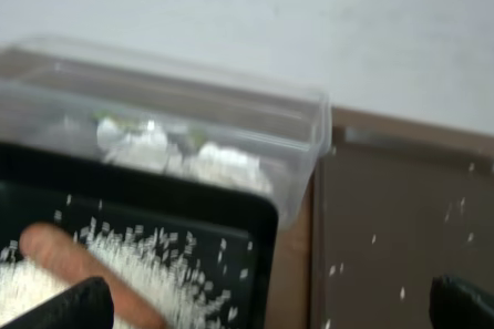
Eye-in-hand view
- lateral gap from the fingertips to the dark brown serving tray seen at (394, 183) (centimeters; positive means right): 15.4
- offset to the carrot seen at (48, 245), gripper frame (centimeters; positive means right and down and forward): [-15.2, 8.6, 12.7]
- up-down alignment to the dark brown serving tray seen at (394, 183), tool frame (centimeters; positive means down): 13.8
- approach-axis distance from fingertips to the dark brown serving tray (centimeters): 31.3
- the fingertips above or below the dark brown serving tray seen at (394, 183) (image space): below
